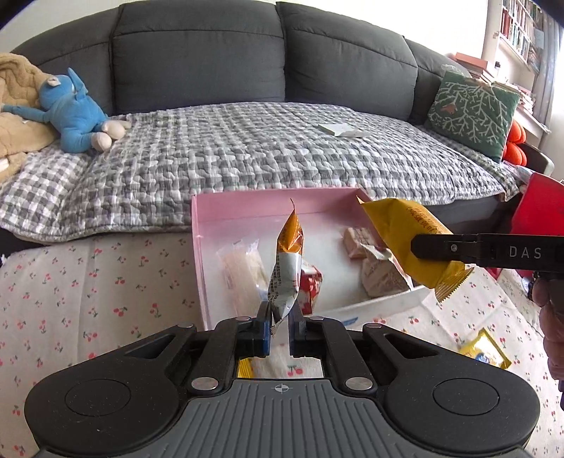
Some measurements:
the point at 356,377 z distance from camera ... 6 cm
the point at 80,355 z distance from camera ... 19 cm
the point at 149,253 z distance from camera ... 31 cm
